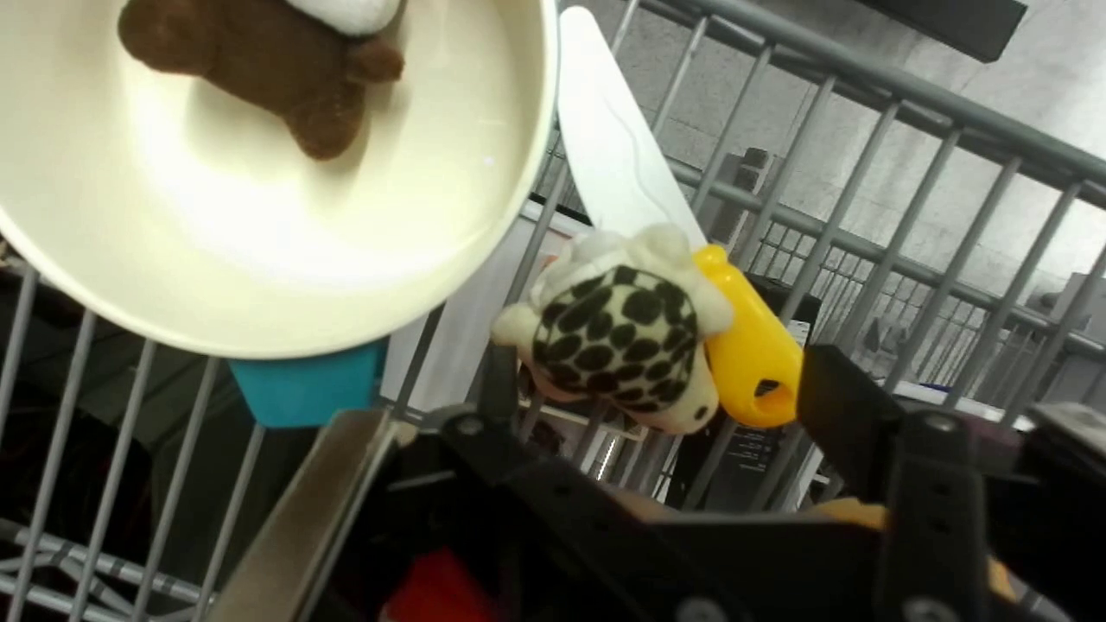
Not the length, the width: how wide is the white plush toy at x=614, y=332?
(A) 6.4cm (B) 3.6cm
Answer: A
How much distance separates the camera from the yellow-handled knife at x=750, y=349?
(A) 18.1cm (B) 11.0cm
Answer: A
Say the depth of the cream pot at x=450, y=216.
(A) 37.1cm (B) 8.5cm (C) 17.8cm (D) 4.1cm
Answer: C
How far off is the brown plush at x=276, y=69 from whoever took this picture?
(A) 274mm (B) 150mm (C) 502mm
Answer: B
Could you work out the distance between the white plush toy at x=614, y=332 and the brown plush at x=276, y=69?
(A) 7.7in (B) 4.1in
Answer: B
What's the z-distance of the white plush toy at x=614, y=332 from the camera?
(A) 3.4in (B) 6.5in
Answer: B
